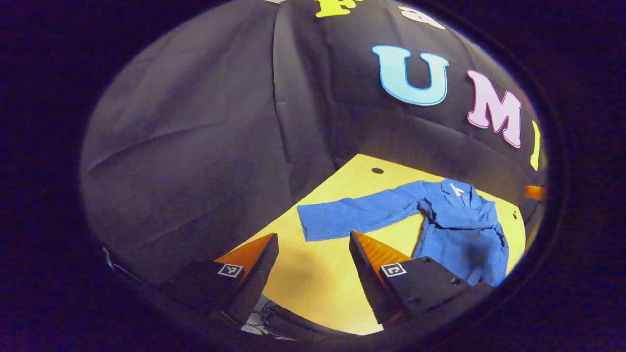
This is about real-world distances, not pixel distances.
Straight-line distance, the point at <299, 99> to the point at <264, 83>: 18.8 centimetres.
Of the point at <297, 236> and the point at <299, 99>, the camera is closer to the point at <297, 236>.
Of the point at <264, 83> and the point at <365, 239>, the one nearer the lens is the point at <365, 239>.
The camera sees the point at <339, 228> at a depth of 33.2 centimetres.
distance from the point at <258, 169> to the point at <297, 236> is roughly 39.9 centimetres
Depth-wise, of the point at <258, 169> and the point at <416, 225>, the nearer is the point at <416, 225>.
